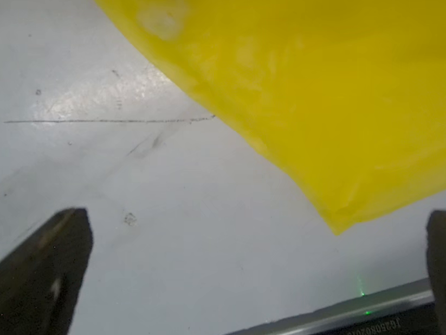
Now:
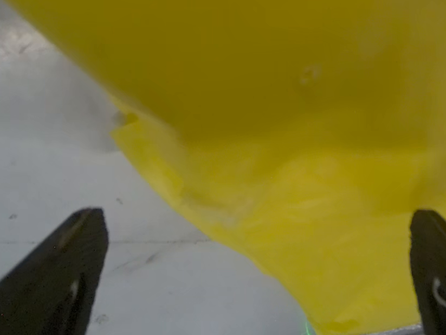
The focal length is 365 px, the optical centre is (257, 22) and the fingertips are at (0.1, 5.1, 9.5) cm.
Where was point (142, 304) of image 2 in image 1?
[161, 199]
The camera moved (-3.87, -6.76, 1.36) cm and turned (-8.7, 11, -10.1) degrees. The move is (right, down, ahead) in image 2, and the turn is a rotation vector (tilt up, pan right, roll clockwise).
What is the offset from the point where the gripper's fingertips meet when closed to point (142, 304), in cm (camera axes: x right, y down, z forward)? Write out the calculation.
Same point in image 1: (161, 199)
Lens distortion: small
Without the rotation = (161, 199) rotated by (8.7, -11, 10.1) degrees = (63, 120)
Disparity in y = 120 - 304 = -184 px
Pixels from centre = 120 - 22 = 98 px
Depth = (focal length × move down - pixels from centre × move ahead) / disparity = (365 × (-6.76) - 98 × 1.36) / (-184) = (-2467.4 - 133.28) / (-184) = -2600.68 / (-184) = 14.1 cm
Right of the camera ≈ -4.5 cm
Down from the camera ≈ 10.2 cm
Offset = (right, down, depth) - fingertips = (-4.5, 10.2, 14.1) - (0.1, 5.1, 9.5) = (-4.6, 5.1, 4.6) cm
Between the fingers? no
